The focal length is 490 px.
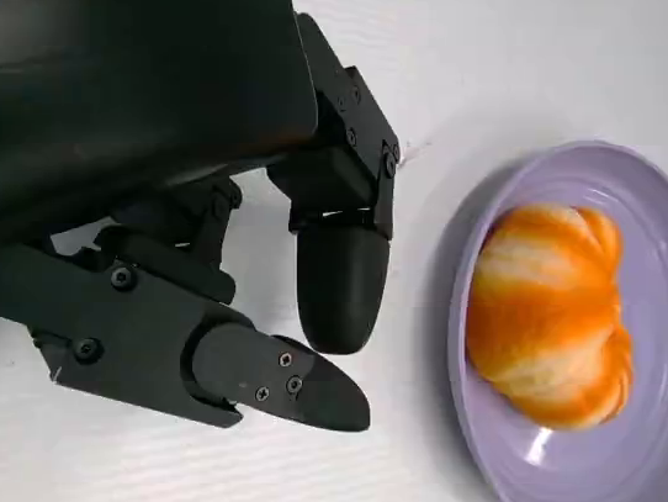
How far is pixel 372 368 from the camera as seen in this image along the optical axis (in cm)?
21.2

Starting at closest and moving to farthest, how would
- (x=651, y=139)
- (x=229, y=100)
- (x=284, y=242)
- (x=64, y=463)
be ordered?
(x=229, y=100)
(x=64, y=463)
(x=284, y=242)
(x=651, y=139)

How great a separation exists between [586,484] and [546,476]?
2.8cm

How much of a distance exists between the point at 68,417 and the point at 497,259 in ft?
0.597

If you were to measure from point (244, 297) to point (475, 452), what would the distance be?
11.8cm

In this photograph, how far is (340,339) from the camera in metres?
0.131

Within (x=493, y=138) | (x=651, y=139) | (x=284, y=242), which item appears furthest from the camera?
(x=651, y=139)

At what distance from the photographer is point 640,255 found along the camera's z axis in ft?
0.946

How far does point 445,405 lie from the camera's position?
228 mm

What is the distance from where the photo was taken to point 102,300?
3.05 inches

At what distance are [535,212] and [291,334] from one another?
12.6cm

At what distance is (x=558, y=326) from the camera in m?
0.202

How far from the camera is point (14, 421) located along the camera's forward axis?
15.4 cm

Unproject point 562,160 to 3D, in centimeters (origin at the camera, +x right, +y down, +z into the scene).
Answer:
(11.7, -4.6, 25.1)

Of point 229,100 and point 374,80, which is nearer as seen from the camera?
point 229,100

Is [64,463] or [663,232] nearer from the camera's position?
[64,463]

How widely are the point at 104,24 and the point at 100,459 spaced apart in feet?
0.505

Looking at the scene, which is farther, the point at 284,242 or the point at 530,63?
the point at 530,63

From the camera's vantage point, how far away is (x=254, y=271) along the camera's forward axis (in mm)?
192

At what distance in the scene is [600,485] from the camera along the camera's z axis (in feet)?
0.844

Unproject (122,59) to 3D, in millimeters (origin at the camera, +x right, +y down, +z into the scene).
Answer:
(-27, -25, 62)

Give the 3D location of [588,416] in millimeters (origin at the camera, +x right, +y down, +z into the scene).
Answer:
(113, 74, 214)

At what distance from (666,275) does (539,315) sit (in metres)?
0.145
